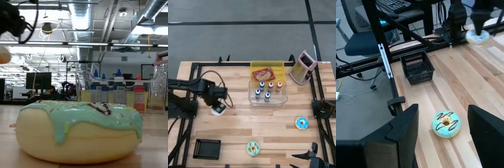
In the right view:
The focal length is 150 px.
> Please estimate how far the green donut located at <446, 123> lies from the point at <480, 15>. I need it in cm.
~32.7cm
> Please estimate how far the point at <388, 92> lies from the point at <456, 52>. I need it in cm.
~139.0cm
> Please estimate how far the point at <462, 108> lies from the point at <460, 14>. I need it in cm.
~42.7cm
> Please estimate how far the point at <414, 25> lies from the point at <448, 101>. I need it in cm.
~86.6cm
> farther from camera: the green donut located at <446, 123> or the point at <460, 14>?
the point at <460, 14>
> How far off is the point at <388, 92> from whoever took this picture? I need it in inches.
~77.2in
